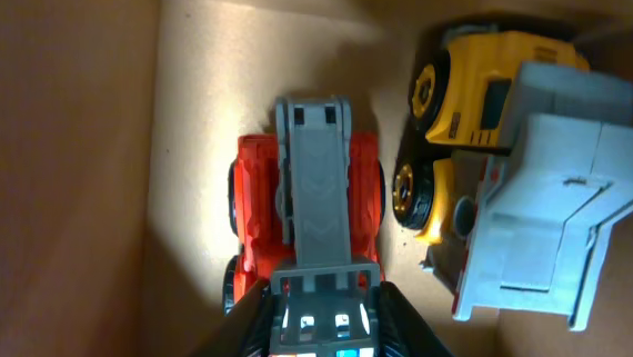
### the surface at (525, 70) or the surface at (395, 305) nearer to camera
surface at (395, 305)

### the surface at (340, 284) or the surface at (101, 299) nearer to camera
surface at (340, 284)

### the surface at (302, 256) or the surface at (237, 187) nearer to camera
surface at (302, 256)

### What's the straight distance from the surface at (302, 256) over to the surface at (101, 299) in mm? Digits only.
86

### At what distance from the camera does the surface at (371, 347) appear in mm? Digits only.
88

